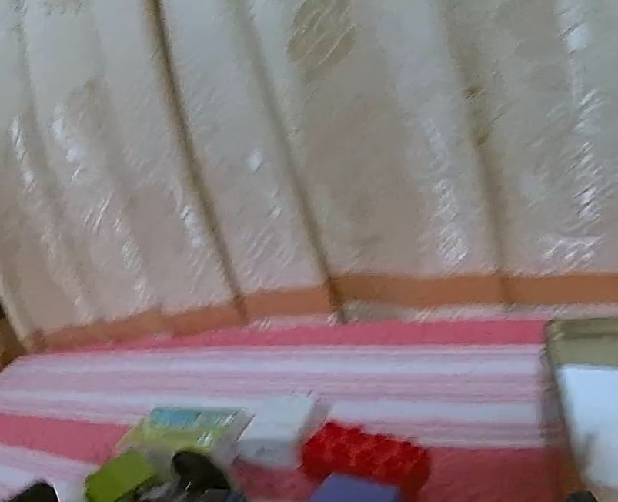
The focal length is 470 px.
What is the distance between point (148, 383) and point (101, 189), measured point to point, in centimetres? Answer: 21.3
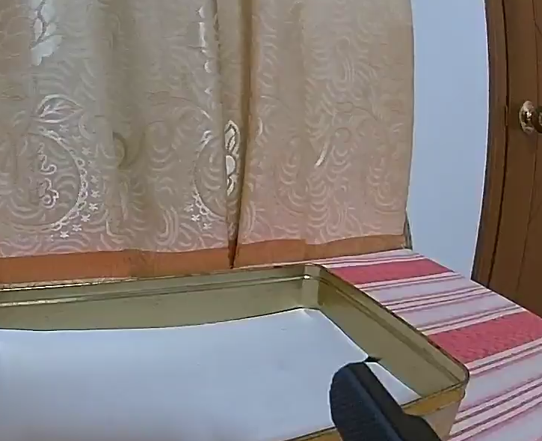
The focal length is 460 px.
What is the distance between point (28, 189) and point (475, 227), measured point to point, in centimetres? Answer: 72.0
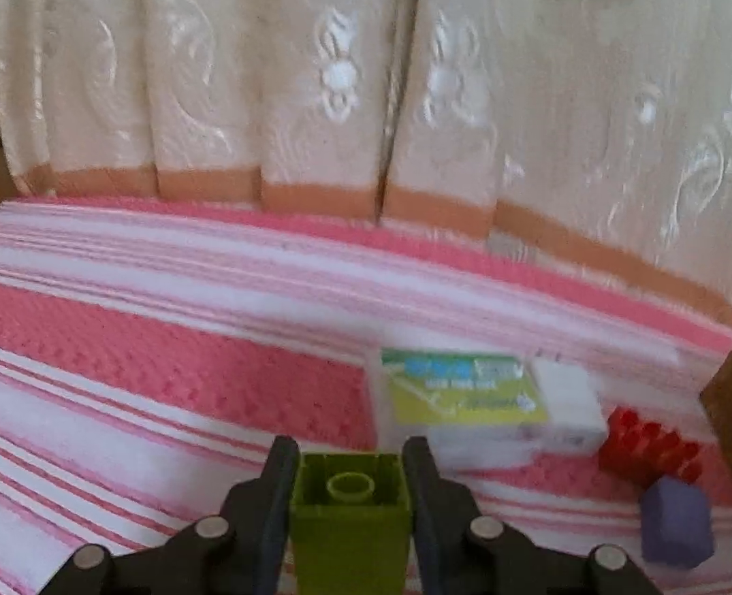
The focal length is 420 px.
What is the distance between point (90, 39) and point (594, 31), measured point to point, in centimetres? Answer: 38.3
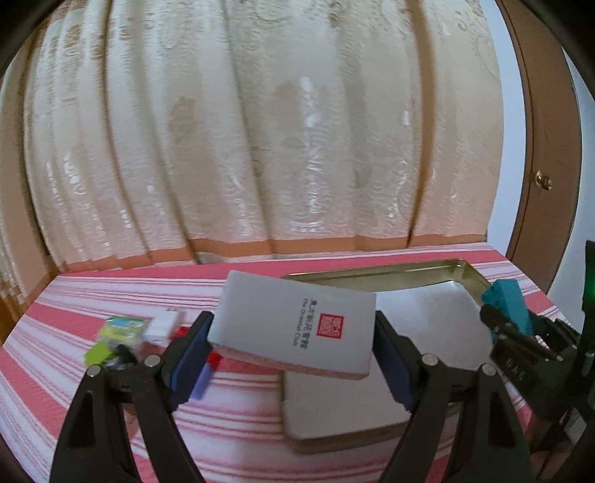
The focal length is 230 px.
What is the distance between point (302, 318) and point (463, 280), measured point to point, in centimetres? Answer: 32.2
